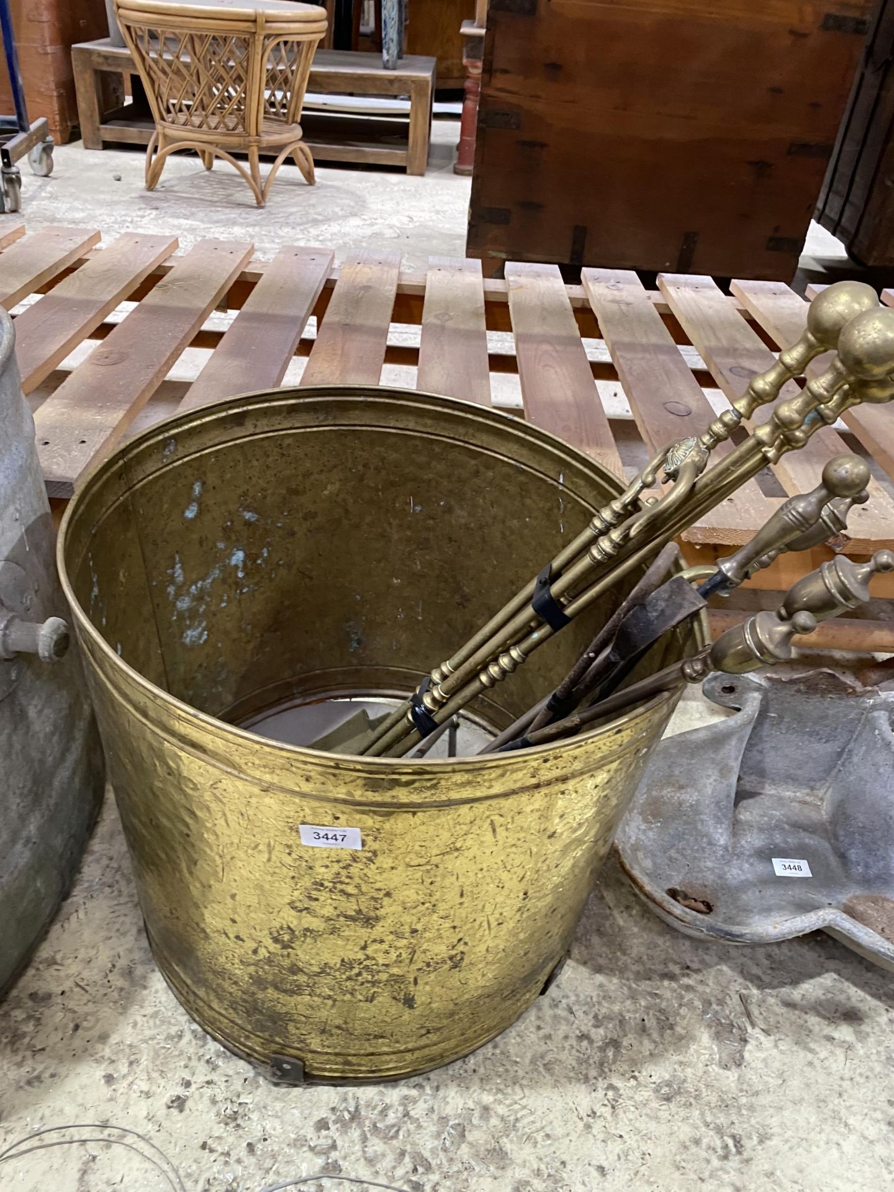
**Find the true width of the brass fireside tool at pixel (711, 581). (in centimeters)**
5.0 centimeters

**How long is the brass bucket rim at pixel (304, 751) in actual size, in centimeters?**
45.3 centimeters

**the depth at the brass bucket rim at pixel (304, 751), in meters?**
0.830 meters

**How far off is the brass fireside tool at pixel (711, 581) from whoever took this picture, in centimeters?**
90.5 centimeters

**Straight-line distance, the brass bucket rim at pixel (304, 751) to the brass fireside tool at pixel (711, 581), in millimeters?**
320 millimeters

